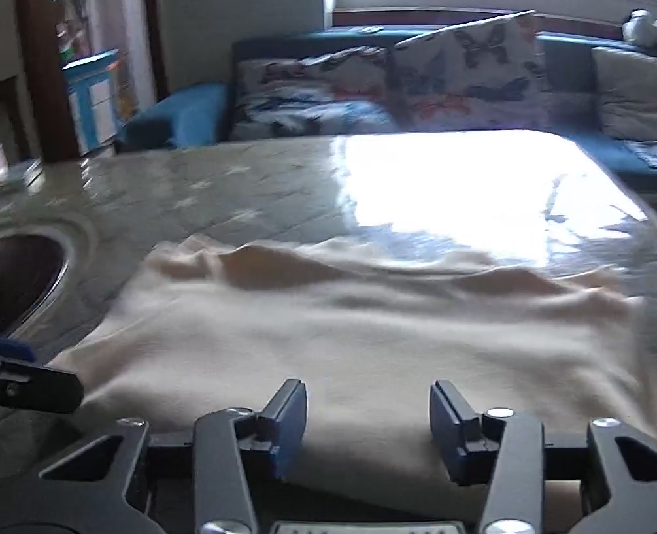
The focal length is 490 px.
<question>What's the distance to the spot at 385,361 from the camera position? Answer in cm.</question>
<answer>20.2</answer>
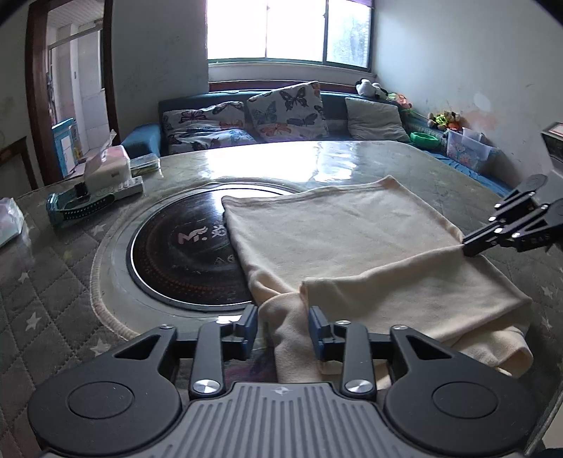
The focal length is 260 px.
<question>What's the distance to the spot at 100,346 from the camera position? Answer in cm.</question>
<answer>16.3</answer>
